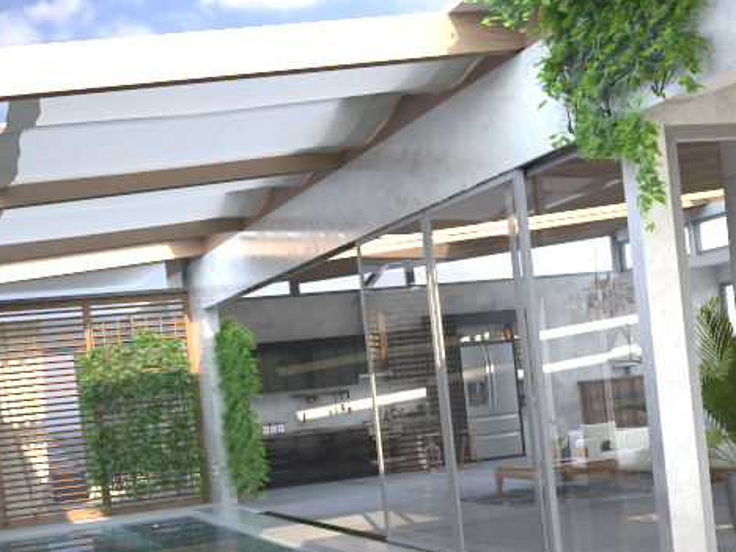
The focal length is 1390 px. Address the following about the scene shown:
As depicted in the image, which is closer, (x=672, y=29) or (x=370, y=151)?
(x=672, y=29)

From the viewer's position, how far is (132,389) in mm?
20008

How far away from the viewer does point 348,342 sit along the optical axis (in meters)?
22.6

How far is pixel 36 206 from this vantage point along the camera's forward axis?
13247 mm

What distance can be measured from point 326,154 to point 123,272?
26.4ft

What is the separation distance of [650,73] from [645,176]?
1.84 feet

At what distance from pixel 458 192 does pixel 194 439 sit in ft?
36.6

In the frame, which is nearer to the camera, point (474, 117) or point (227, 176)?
point (474, 117)

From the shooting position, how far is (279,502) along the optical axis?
61.7 feet

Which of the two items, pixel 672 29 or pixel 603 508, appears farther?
pixel 603 508

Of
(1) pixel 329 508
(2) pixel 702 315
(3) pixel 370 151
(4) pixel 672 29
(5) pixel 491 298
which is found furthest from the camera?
(1) pixel 329 508

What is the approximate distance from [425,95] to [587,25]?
3250 mm

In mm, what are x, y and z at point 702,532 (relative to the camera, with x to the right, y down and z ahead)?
(1856, 1421, 7557)

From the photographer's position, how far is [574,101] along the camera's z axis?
7.79 meters

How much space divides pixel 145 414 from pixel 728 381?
13.3m

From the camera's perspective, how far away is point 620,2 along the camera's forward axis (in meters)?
7.39

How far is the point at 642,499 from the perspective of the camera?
8003mm

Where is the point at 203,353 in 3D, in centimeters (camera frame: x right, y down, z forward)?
(-230, 110, 1987)

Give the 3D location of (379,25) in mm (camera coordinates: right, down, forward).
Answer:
(81, -1516, 8696)

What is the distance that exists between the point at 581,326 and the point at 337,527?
6.31 meters

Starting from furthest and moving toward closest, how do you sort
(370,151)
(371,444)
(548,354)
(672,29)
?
(371,444) > (370,151) > (548,354) > (672,29)

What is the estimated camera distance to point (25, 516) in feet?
65.8

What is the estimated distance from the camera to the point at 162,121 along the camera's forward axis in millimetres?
10739
